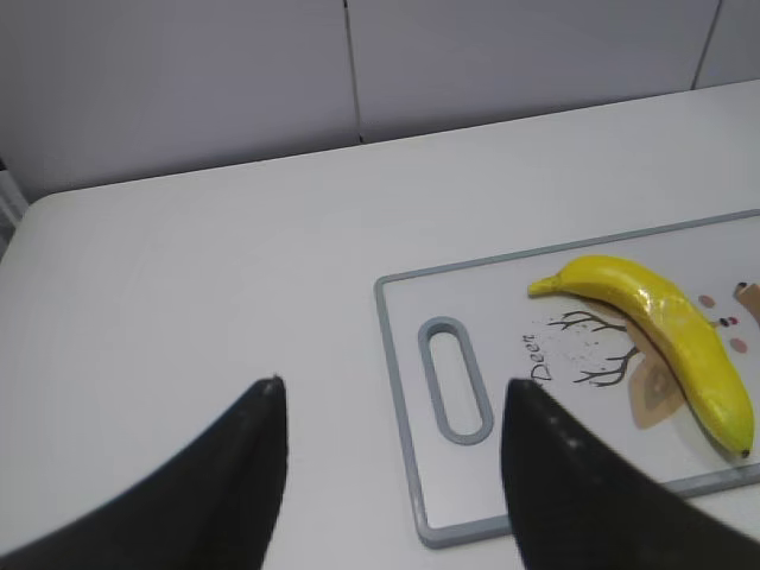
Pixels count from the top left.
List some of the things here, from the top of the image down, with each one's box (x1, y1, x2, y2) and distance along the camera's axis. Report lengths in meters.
white cutting board: [376, 211, 760, 547]; 0.427 m
yellow banana: [528, 255, 754, 457]; 0.408 m

